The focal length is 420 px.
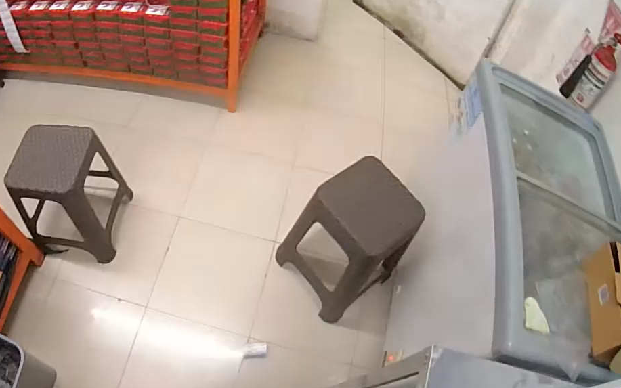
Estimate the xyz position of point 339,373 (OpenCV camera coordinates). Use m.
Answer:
(0.128, 0.645, 1.429)

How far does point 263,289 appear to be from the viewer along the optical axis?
158.1 cm

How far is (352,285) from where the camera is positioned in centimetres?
130.6

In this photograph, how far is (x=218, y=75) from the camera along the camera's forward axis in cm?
179.6

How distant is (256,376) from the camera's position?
4.565 feet

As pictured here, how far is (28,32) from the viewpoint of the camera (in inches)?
62.30

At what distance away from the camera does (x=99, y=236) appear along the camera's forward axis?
4.477ft

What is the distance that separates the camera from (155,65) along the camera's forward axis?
1.76 meters

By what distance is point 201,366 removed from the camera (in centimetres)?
138.0

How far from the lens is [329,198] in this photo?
1228 millimetres

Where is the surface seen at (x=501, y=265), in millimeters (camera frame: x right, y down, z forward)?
(440, 137, 859)

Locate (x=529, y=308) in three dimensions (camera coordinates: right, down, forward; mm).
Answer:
(487, 211, 782)
